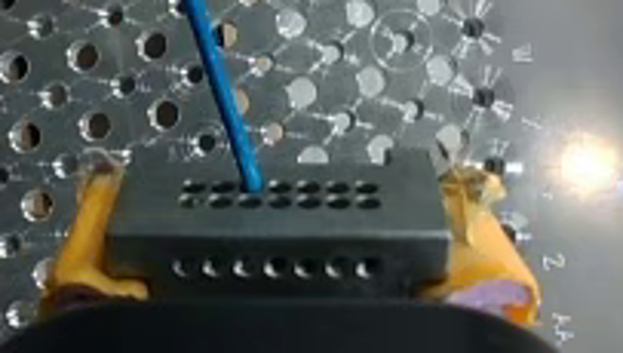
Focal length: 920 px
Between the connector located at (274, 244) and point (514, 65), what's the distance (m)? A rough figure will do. 0.18
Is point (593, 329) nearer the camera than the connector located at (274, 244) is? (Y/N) N
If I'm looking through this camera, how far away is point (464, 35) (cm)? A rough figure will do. 28
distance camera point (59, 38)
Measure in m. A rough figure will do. 0.27
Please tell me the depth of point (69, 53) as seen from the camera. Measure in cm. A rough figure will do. 27
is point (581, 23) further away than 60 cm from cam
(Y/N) N
